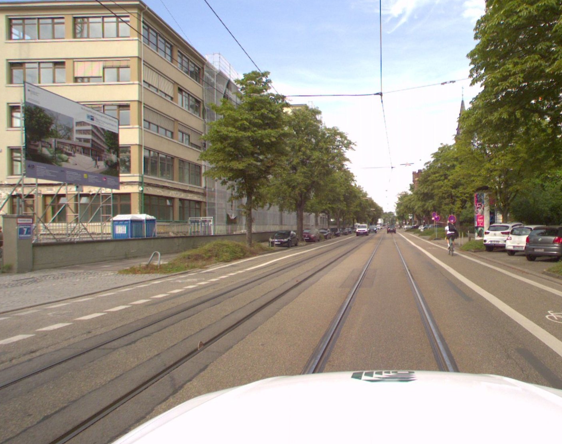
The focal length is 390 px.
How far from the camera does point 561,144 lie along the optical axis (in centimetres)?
1492

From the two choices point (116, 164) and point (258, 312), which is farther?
point (116, 164)

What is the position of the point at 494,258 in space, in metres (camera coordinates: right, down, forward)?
(9.52, 1.63, 15.60)

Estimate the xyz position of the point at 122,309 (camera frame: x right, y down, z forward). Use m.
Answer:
(-2.95, 1.69, 8.61)

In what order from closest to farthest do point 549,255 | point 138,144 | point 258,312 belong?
point 258,312
point 549,255
point 138,144

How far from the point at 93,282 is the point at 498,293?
11.9 m

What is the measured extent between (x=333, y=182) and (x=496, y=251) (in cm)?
3014

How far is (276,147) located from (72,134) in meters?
11.4

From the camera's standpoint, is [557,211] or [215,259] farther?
[557,211]

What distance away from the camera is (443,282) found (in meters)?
9.40

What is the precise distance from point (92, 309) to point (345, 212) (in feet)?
228

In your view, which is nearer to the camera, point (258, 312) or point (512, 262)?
point (258, 312)

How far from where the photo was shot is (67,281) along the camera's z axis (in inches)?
551

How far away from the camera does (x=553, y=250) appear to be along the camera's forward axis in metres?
12.7

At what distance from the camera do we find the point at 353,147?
1423 inches

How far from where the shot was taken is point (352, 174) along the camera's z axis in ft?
215

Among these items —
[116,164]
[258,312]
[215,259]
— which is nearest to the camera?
[258,312]

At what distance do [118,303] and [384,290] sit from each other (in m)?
5.74

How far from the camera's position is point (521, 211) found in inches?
1144

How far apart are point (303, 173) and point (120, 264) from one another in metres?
20.8

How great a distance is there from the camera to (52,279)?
47.4 ft

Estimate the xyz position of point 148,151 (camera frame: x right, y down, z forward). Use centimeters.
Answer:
(-1146, -643, 3981)

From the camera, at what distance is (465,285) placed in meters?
8.90
